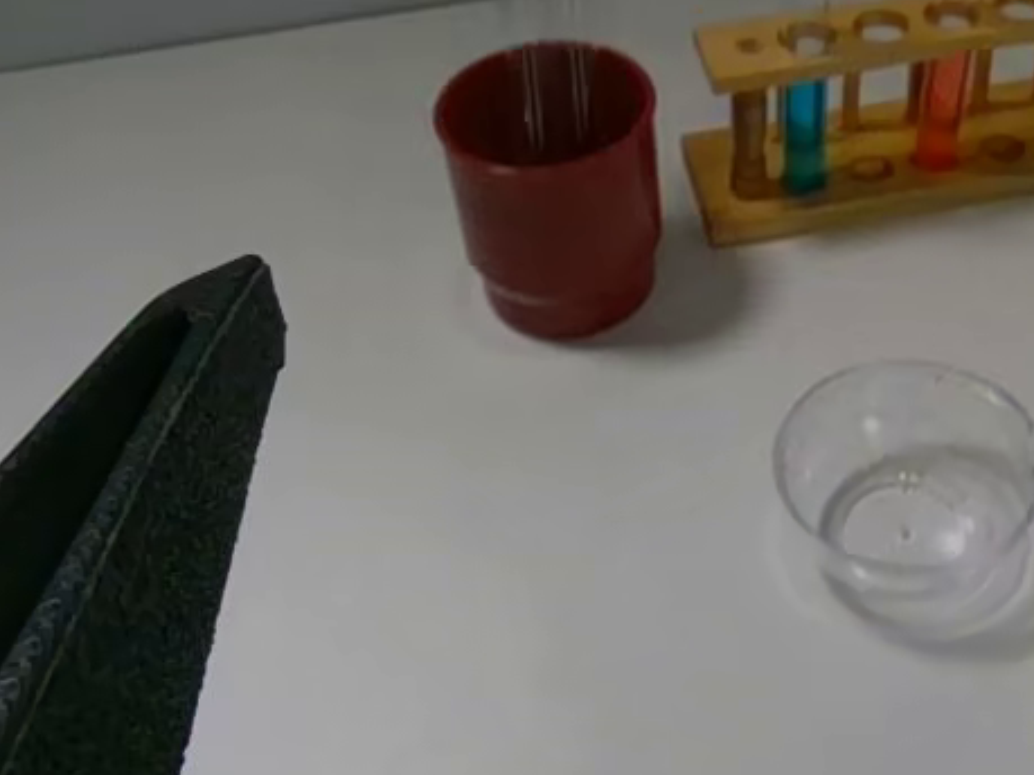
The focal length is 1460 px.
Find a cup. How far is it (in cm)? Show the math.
Location: (544, 116)
Endpoints: (529, 46), (600, 330)
Span in the image = sqrt((600 - 529)^2 + (330 - 46)^2) = 293 px
Real span ≈ 11.1 cm
Depth = focal length * real span / span in the image = 1460 * 11.1 / 293 = 55.3 cm
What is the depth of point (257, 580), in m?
0.50
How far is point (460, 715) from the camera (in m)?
0.46
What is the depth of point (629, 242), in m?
0.54
